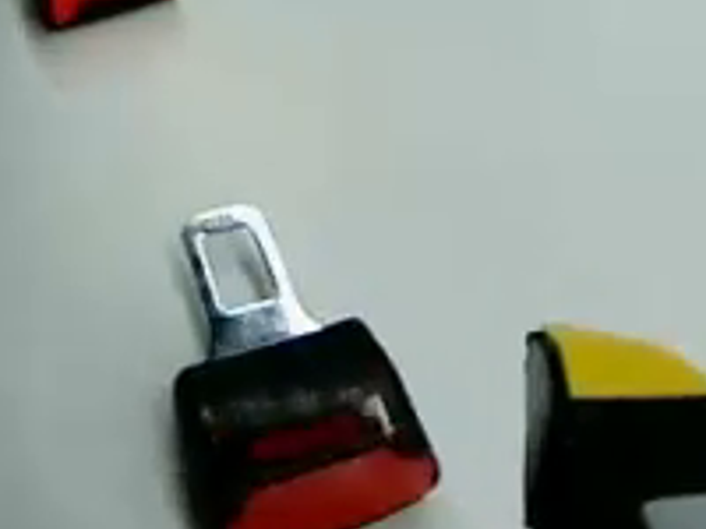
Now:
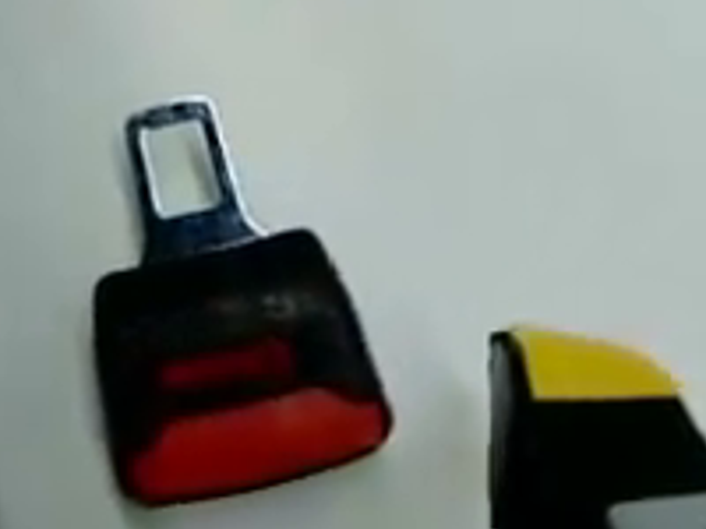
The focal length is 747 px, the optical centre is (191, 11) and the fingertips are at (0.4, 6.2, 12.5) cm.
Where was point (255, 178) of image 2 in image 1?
[298, 272]
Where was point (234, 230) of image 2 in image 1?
[291, 323]
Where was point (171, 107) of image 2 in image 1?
[221, 215]
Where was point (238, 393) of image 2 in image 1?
[307, 461]
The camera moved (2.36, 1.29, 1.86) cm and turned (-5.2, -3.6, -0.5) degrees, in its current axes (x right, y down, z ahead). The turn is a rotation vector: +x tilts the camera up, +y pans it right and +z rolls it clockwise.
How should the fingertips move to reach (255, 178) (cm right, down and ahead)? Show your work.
Same point in image 1: (298, 272)
Lens distortion: significant, but it mostly cancels in the depth
Corrected for the turn = (298, 272) rotated by (5.2, 3.6, 0.5) degrees = (341, 202)
Shift in x = 341 - 255 = 86 px
Pixels from centre = 341 - 191 = 150 px
Depth = (focal length · move right - pixels from centre · move ahead) / shift = (747 · 2.36 - 150 · 1.86) / 86 = (1762.92 - 279) / 86 = 1483.92 / 86 = 17.3 cm
Right of the camera = (x - centre x) · depth / focal length = (255 - 191) · 17.3 / 747 = 1.5 cm
Down from the camera = (y - centre y) · depth / focal length = (178 - 11) · 17.3 / 747 = 3.9 cm
From the fingertips = (right, down, depth) - fingertips = (1.5, 3.9, 17.3) - (0.4, 6.2, 12.5) = (1.1, -2.3, 4.8) cm
Would the fingertips close on that exact spot? no
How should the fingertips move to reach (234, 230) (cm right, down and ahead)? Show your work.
Same point in image 1: (291, 323)
Lens distortion: significant, but it mostly cancels in the depth
Corrected for the turn = (291, 323) rotated by (5.2, 3.6, 0.5) degrees = (333, 250)
Shift in x = 333 - 234 = 99 px
Pixels from centre = 333 - 191 = 142 px
Depth = (focal length · move right - pixels from centre · move ahead) / shift = (747 · 2.36 - 142 · 1.86) / 99 = (1762.92 - 264.12) / 99 = 1498.8 / 99 = 15.1 cm
Right of the camera = (x - centre x) · depth / focal length = (234 - 191) · 15.1 / 747 = 0.9 cm
Down from the camera = (y - centre y) · depth / focal length = (230 - 11) · 15.1 / 747 = 4.4 cm
From the fingertips = (right, down, depth) - fingertips = (0.9, 4.4, 15.1) - (0.4, 6.2, 12.5) = (0.5, -1.8, 2.6) cm
Would the fingertips close on that exact spot? no
